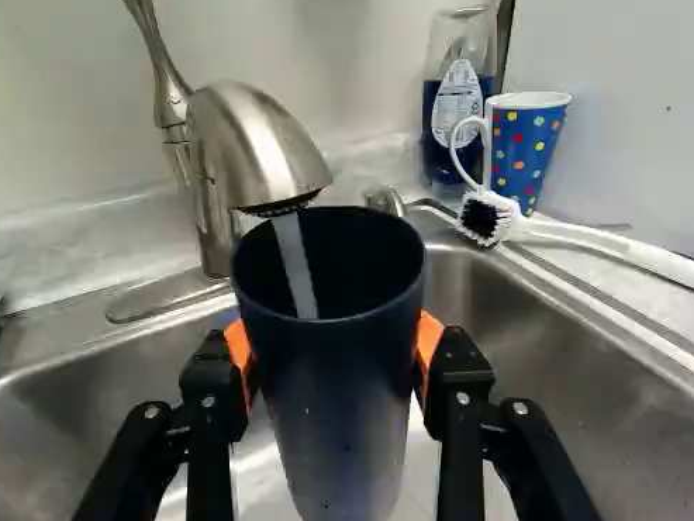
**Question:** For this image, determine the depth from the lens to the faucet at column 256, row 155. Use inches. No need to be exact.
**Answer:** 5 in

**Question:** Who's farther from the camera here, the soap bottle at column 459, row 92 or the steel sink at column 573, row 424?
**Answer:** the soap bottle

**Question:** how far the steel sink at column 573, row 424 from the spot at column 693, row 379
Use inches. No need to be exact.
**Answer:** 5 in

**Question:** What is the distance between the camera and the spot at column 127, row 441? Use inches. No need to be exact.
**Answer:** 4 in

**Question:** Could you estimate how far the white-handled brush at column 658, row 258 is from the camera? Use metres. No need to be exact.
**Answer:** 0.33 m

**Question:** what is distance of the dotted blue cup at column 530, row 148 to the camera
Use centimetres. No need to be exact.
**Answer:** 39 cm

